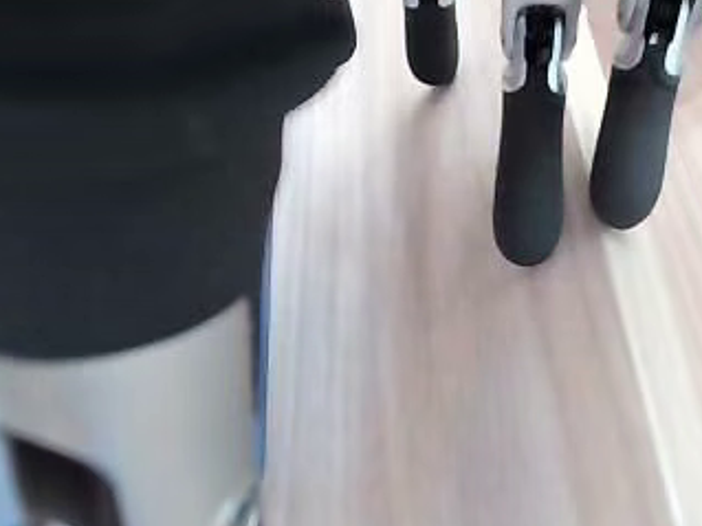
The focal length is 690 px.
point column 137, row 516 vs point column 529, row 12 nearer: point column 137, row 516
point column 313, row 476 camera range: 17.5 centimetres
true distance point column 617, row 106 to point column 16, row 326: 12.1 centimetres
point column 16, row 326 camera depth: 6.5 centimetres
